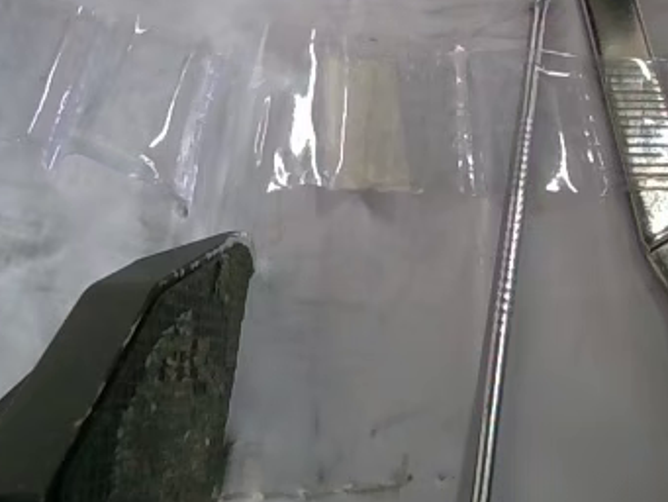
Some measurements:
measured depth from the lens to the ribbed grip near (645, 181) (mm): 107
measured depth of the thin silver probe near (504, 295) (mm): 98
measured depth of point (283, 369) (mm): 95
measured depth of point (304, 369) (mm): 95
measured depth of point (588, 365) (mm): 91
